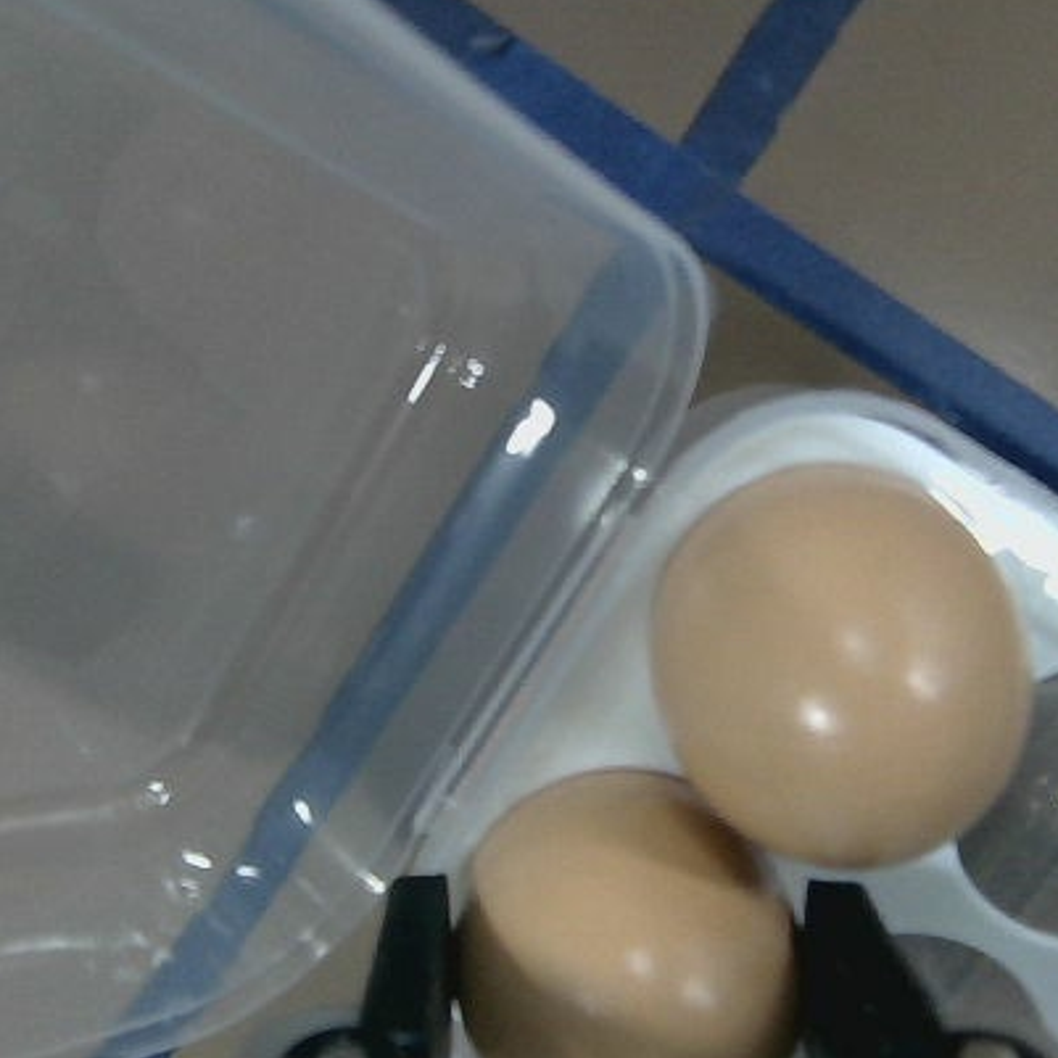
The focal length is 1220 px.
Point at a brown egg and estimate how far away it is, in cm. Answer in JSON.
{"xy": [623, 932], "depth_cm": 12.9}
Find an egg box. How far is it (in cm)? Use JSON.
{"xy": [172, 497], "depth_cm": 17.4}
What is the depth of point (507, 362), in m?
0.17
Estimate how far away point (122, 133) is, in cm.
16.1
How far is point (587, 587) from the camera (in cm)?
14.4
